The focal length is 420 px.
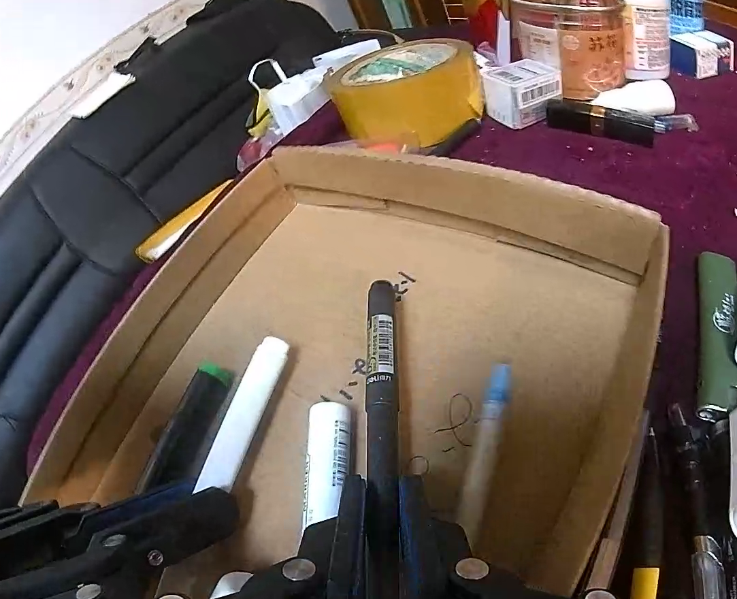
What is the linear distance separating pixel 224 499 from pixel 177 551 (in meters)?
0.027

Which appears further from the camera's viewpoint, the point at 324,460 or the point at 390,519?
the point at 324,460

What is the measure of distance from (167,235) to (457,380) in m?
0.941

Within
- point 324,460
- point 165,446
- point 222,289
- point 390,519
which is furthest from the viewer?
point 222,289

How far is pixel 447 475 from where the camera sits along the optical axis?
127 mm

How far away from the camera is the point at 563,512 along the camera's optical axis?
0.352ft

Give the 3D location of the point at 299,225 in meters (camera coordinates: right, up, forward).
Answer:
(-0.040, 0.044, 0.240)

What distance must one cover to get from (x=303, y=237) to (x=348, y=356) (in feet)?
0.295

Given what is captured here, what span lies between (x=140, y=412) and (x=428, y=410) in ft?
0.505

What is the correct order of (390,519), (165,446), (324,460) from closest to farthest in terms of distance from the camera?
(390,519) < (324,460) < (165,446)

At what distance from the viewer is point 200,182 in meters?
1.014

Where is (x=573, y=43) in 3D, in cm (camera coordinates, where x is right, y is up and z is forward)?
(13.3, 18.2, 22.0)

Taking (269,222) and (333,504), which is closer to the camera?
(333,504)

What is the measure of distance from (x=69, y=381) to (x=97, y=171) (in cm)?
83.8

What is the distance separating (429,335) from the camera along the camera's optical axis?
16.4cm

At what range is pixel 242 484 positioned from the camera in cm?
14.8

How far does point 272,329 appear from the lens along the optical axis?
19.5 cm

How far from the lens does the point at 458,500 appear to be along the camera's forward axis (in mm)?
121

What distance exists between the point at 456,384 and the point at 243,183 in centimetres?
16.1

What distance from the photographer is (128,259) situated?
2.994 feet

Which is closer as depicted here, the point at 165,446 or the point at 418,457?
the point at 418,457

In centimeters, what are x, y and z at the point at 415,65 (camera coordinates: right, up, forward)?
(3.6, 19.2, 29.9)

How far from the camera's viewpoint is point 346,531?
0.084 m
